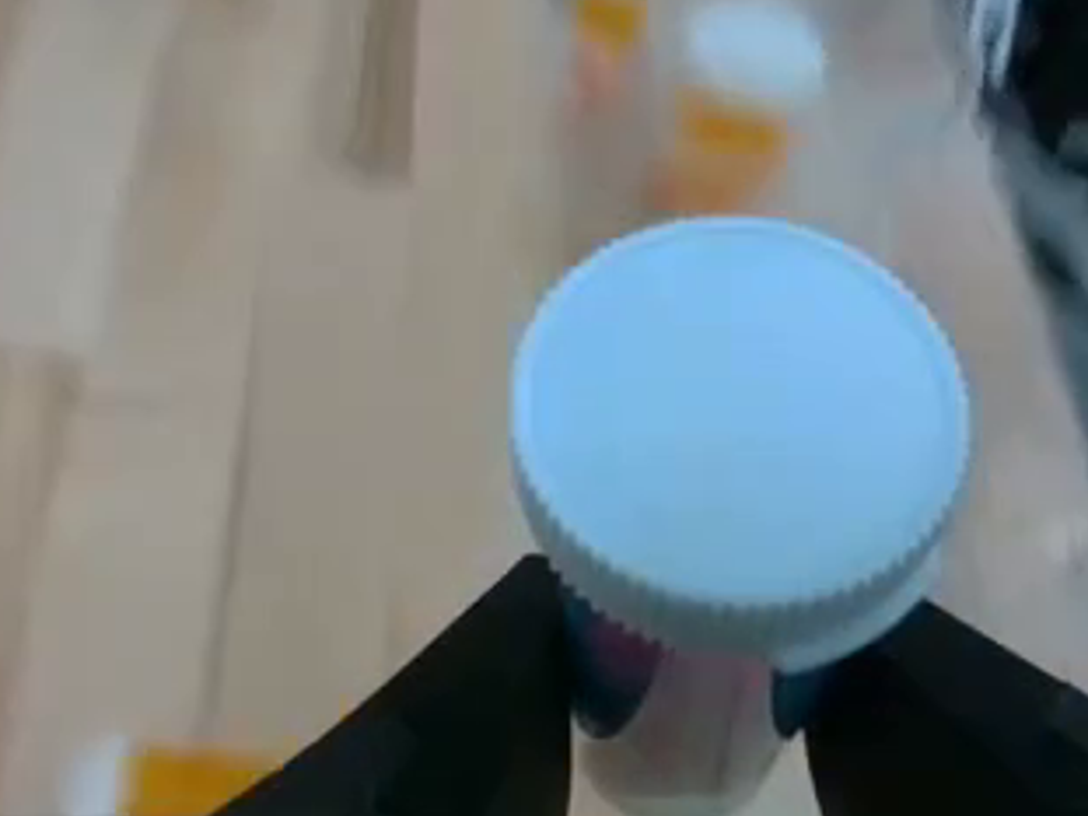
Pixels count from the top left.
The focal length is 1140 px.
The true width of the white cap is 2.5 centimeters.
